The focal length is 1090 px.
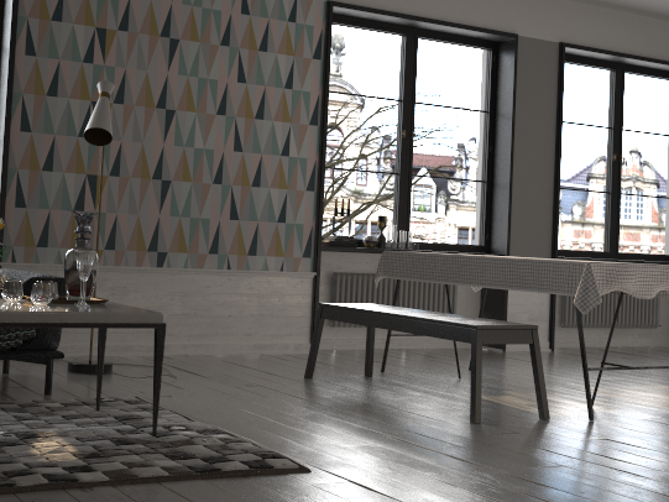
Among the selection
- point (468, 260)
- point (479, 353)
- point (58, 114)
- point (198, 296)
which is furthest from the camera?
point (198, 296)

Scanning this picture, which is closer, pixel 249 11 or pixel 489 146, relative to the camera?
pixel 249 11

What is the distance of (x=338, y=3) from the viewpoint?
8.11m

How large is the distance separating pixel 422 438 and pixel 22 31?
3.93m

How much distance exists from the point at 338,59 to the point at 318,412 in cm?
3948

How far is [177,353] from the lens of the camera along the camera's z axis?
7.55 metres

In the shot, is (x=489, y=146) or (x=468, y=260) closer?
(x=468, y=260)

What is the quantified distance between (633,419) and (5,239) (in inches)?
156

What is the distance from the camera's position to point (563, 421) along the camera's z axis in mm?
5425

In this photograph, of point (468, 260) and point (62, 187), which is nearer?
point (468, 260)

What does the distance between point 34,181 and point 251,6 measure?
6.59ft

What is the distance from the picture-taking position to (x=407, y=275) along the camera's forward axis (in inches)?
268

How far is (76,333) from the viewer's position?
7.21m

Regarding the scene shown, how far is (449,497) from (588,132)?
161 feet

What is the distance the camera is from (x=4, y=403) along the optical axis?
198 inches

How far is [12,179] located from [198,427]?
3.03m

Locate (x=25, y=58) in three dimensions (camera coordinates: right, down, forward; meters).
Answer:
(-1.99, -1.24, 6.98)

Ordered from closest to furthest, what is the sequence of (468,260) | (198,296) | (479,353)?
1. (479,353)
2. (468,260)
3. (198,296)

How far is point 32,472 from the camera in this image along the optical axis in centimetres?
360

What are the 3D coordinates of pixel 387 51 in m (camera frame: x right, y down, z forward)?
(2.21, -8.31, 45.09)

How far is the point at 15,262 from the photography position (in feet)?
23.0

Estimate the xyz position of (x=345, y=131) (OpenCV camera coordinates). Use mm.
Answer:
(453, -4847, 44171)

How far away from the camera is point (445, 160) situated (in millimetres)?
46751
